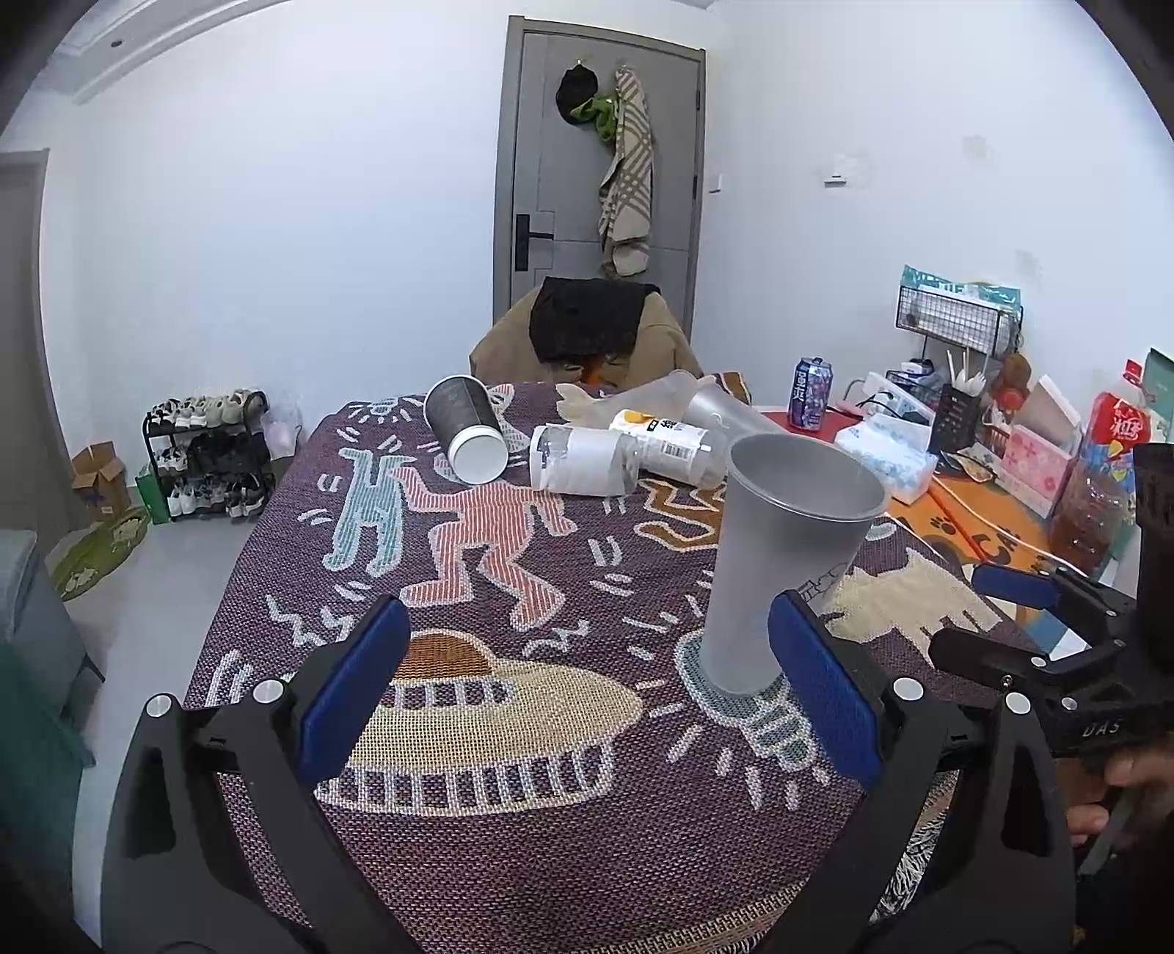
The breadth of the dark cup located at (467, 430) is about 0.07 m.
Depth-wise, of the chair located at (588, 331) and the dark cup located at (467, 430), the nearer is the dark cup.
